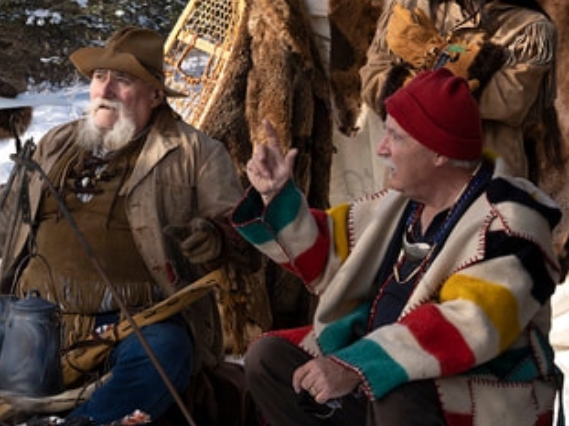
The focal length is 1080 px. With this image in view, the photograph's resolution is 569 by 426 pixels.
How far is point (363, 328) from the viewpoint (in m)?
3.03

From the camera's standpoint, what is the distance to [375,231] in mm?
3034

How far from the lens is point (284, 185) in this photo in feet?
9.71

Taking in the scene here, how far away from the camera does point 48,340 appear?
2.76 metres

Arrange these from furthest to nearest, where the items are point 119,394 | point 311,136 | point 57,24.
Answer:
point 57,24 → point 311,136 → point 119,394

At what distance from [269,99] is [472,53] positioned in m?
1.23

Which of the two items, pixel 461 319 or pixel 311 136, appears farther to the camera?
pixel 311 136

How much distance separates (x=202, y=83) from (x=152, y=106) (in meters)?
1.38

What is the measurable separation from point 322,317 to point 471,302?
0.52 meters

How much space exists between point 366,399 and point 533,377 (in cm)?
43

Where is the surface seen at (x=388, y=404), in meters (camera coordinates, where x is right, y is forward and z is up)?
(0.25, 2.70, -0.46)

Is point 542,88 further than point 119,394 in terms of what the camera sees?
Yes

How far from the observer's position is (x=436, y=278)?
9.15ft

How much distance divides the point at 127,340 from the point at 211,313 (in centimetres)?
36

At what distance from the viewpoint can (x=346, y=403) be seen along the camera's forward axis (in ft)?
9.71

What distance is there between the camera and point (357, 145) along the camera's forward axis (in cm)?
494

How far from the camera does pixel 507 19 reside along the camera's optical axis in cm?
383

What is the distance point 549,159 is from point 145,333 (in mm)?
2171

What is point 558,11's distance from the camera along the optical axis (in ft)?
15.4

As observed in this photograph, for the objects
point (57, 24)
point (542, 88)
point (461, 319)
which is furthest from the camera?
point (57, 24)

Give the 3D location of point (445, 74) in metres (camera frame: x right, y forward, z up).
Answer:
(0.40, 2.73, 0.35)

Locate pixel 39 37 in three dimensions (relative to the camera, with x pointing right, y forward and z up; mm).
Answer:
(-4063, 17422, 2911)

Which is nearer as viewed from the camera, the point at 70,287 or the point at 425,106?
the point at 425,106
